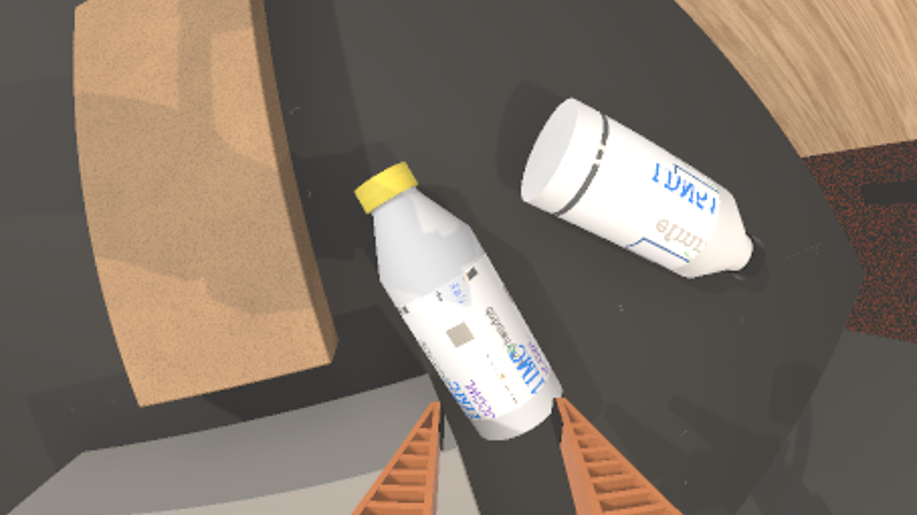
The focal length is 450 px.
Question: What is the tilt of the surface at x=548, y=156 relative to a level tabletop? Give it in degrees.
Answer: Approximately 90°

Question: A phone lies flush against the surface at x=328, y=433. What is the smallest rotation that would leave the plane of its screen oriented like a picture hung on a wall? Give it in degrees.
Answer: Approximately 0°

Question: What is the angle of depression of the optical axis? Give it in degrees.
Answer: Approximately 79°

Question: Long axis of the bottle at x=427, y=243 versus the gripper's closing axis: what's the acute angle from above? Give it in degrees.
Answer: Approximately 60°

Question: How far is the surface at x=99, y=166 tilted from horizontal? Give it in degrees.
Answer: Approximately 0°

